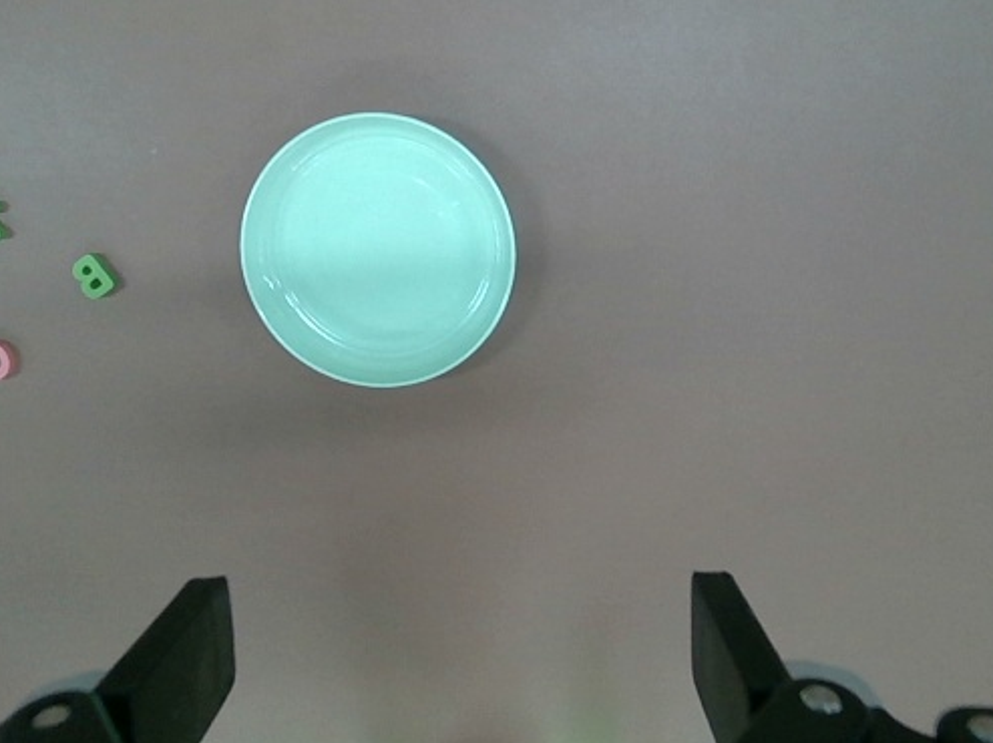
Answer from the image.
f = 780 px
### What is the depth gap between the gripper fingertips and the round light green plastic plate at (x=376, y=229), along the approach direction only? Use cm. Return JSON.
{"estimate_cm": 42.2}

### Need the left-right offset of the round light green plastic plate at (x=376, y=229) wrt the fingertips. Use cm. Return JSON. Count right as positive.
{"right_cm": -8.6}

